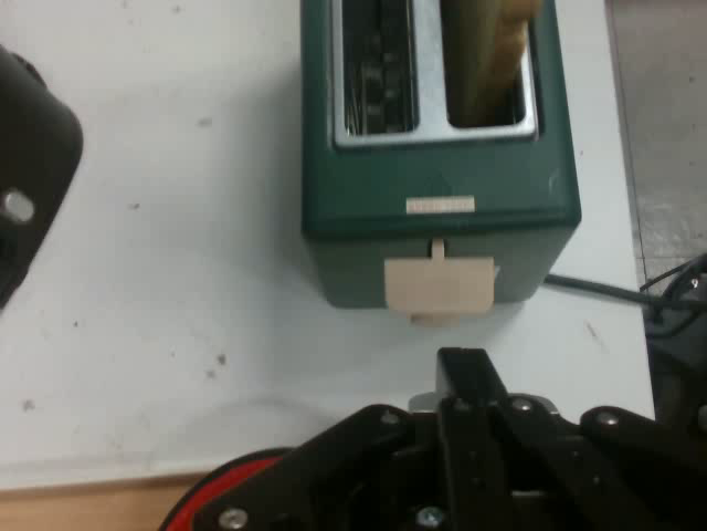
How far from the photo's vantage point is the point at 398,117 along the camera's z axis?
1.252ft

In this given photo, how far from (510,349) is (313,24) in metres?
0.23

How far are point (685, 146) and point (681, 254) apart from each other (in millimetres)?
200

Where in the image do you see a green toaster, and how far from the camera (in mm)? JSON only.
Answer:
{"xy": [443, 210], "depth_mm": 295}

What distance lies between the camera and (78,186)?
1.620 ft

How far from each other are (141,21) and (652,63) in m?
0.99

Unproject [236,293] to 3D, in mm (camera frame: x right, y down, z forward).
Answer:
(-81, 20, 461)

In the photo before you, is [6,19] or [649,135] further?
[649,135]

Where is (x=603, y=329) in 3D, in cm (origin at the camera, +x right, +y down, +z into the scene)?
(16.1, 4.2, 43.4)

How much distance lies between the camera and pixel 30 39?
531 millimetres

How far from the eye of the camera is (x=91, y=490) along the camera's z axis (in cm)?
43.2

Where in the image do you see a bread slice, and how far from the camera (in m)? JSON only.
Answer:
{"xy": [492, 54], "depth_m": 0.298}

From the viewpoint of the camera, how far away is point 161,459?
0.44 m

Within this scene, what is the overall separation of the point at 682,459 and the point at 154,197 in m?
0.42

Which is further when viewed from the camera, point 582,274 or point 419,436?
point 582,274

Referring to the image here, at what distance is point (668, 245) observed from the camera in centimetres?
109.9

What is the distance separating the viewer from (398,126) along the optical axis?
38.0 centimetres

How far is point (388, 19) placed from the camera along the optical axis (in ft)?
1.32

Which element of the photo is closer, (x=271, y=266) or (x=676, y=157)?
(x=271, y=266)
